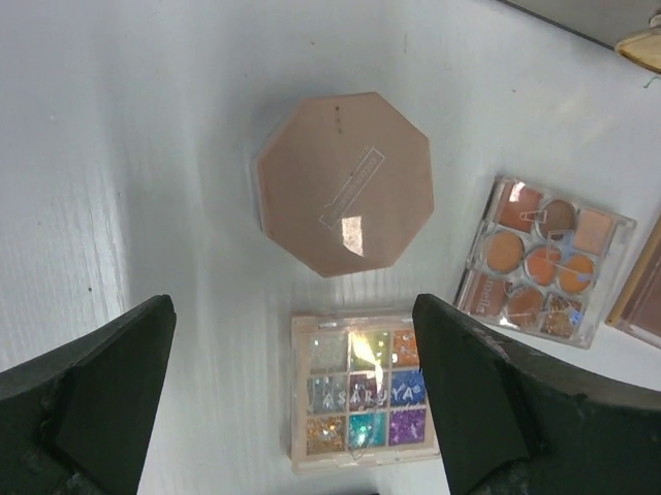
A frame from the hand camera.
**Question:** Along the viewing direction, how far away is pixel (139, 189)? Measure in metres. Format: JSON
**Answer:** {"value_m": 0.167}

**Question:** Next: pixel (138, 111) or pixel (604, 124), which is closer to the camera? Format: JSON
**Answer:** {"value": "pixel (138, 111)"}

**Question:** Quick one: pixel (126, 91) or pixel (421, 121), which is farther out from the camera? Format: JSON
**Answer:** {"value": "pixel (421, 121)"}

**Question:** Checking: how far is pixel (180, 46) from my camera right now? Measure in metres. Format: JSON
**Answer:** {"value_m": 0.163}

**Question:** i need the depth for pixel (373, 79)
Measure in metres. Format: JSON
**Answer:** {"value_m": 0.183}

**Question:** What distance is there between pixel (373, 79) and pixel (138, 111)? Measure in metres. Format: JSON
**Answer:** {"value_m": 0.093}

